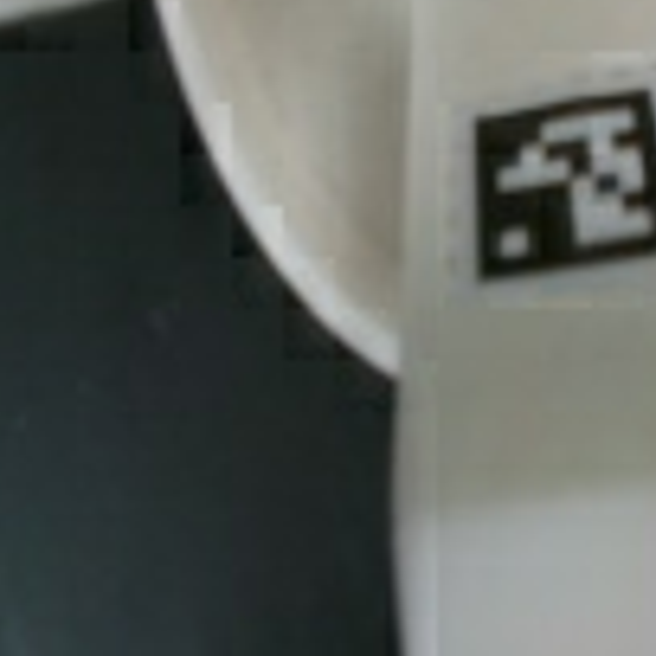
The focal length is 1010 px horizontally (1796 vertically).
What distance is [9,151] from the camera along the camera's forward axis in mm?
178

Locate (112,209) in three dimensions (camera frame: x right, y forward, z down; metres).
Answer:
(-0.036, 0.177, -0.011)

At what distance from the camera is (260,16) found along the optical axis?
157 millimetres

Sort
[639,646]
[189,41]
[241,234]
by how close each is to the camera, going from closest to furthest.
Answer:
1. [639,646]
2. [189,41]
3. [241,234]

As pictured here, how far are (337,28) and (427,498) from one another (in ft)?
0.267

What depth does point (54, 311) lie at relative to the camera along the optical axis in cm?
18.2

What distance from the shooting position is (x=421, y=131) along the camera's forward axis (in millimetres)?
118

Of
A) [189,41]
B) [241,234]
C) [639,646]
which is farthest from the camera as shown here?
[241,234]

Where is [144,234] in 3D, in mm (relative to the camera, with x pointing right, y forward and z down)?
(-31, 177, -9)

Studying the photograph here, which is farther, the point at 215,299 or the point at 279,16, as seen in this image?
the point at 215,299

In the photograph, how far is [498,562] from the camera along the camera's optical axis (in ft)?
0.261

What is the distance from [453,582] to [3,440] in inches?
5.00

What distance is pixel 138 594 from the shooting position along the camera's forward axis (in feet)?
0.622

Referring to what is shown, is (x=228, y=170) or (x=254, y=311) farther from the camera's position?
(x=254, y=311)

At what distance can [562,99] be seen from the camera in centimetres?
11.6

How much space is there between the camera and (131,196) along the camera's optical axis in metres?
0.176

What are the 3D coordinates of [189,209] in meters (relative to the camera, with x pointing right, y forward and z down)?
(-0.023, 0.175, -0.011)

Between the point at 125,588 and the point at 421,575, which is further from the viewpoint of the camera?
the point at 125,588

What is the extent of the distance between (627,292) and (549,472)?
0.018 metres

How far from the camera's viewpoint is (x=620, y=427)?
0.267 ft

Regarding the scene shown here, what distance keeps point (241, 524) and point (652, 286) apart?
105 millimetres

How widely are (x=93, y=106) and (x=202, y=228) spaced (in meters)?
0.021

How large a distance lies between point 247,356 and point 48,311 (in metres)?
0.035
